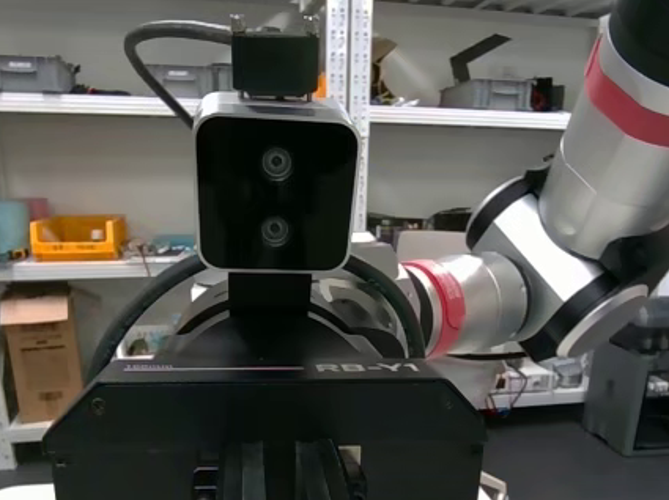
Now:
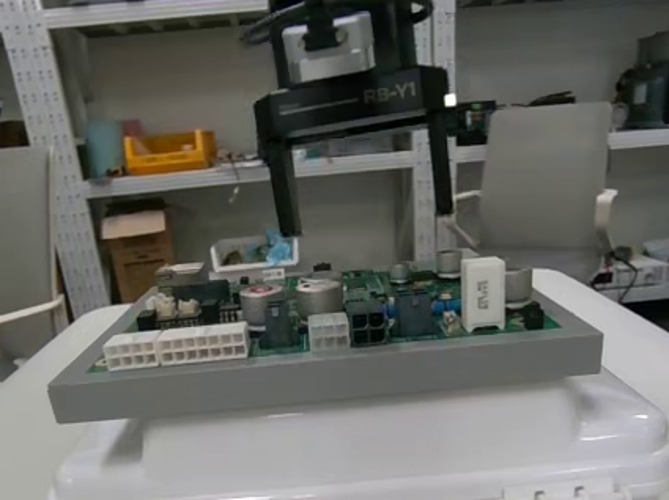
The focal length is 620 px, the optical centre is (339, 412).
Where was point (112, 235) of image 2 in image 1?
[10, 320]
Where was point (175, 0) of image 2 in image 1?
[94, 97]
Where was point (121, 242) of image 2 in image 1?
[19, 328]
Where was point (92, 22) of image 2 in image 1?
[4, 109]
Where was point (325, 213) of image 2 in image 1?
hidden
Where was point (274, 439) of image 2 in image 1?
out of view
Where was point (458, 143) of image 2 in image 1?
hidden
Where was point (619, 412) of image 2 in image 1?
out of view
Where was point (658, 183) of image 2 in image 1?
hidden
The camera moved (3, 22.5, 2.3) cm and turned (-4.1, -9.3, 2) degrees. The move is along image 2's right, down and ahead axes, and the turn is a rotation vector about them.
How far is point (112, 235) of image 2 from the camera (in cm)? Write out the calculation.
Match in image 1: (10, 320)
Lens distortion: small
Corrected for the turn = (10, 320) rotated by (4.1, 9.3, -2) degrees = (123, 291)
Disparity in y = 291 - 235 = 56 px
Pixels from centre = 291 - 412 = -121 px
Depth = (focal length * move down - pixels from centre * move ahead) / disparity = (620 * 22.5 - (-121) * 2.3) / 56 = (13950 - (-278.3)) / 56 = 14228.3 / 56 = 254.1 cm
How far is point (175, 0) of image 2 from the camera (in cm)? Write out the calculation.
Match in image 1: (94, 97)
Lens distortion: too large to triangulate
Depth by eye: about 224.8 cm
